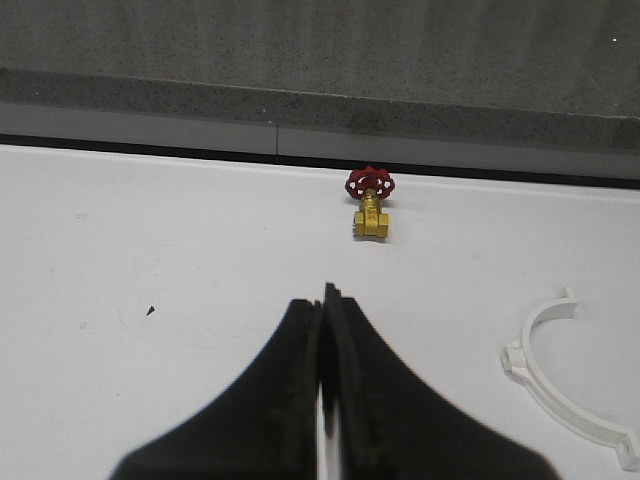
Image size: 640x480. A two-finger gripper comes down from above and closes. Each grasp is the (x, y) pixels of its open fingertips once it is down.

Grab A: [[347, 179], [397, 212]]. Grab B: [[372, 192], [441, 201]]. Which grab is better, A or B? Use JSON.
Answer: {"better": "A", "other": "finger_hits_object"}

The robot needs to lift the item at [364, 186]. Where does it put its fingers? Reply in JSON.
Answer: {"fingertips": [[353, 205], [385, 209]]}

